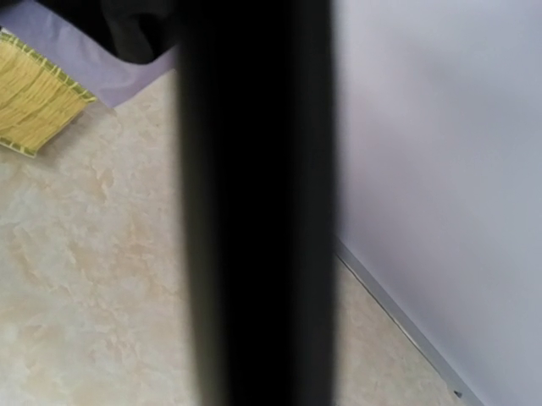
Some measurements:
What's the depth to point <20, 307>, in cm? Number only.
34.3
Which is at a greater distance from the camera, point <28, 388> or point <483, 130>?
point <483, 130>
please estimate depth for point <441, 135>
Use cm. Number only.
44.1
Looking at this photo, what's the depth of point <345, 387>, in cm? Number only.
42.8
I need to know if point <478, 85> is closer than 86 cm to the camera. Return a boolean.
true
